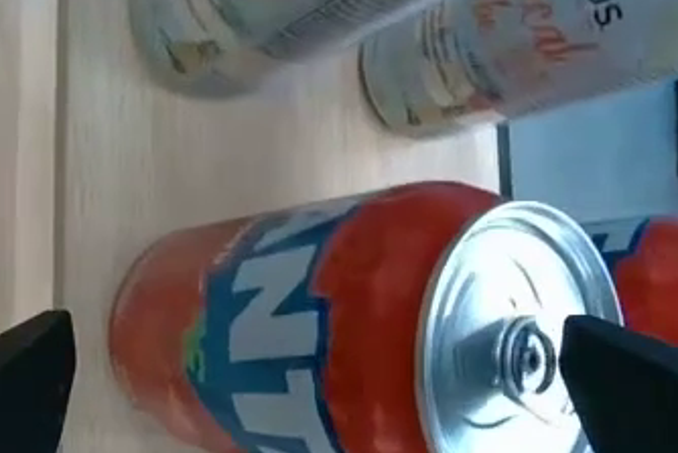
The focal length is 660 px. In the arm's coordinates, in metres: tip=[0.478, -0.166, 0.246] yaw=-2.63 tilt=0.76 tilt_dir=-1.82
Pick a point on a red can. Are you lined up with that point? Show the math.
Red can: at (392, 370)
Where the gripper would land if lowered straight down: (336, 336)
Error right in the image ≈ 0.003 m
Error up in the image ≈ -0.005 m
Image right, in the arm's axes = (cos(yaw), sin(yaw)) = (cos(-2.63), sin(-2.63)) = (-0.872, -0.490)
Image up, in the arm's axes = (-sin(yaw), cos(yaw)) = (0.490, -0.872)
Move = error right × image right + error up × image up = 0.003 × (-0.872, -0.490) + (-0.005) × (0.490, -0.872) = (-0.005, 0.003) m
Goal = tip + move = (0.478, -0.166) + (-0.005, 0.003) = (0.473, -0.163) m
Length of the move = √((-0.005)² + 0.003²) = 0.006 m
Lined up (within 0.02 m)? 0.006 < 0.02, so yes
